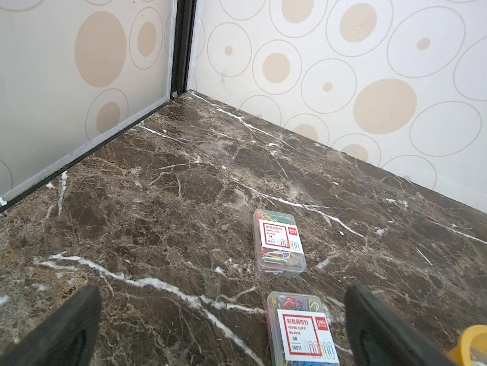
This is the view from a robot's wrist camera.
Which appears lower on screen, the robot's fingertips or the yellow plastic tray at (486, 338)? the yellow plastic tray at (486, 338)
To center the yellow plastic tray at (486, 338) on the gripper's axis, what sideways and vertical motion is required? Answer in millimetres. right: 218 millimetres, down: 123 millimetres
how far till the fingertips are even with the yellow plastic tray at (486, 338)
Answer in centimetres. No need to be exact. 5 centimetres
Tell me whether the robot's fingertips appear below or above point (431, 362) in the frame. above
